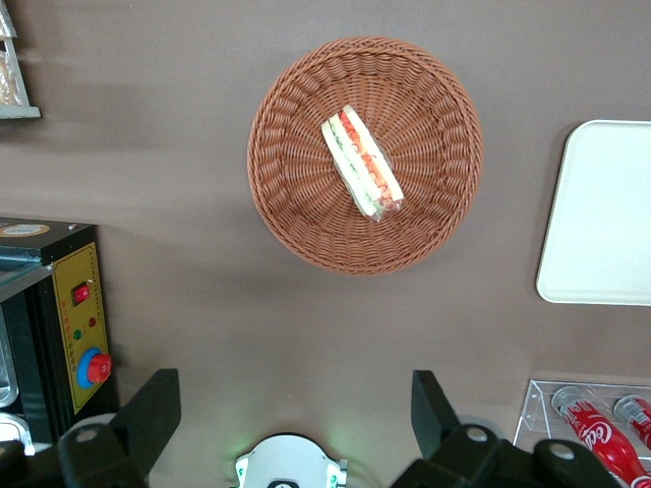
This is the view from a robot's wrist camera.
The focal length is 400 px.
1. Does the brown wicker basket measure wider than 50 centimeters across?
no
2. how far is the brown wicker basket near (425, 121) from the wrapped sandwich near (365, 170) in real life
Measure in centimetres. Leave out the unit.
13.2
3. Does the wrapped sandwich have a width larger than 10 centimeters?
no
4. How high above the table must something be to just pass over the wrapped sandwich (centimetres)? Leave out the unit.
12.9
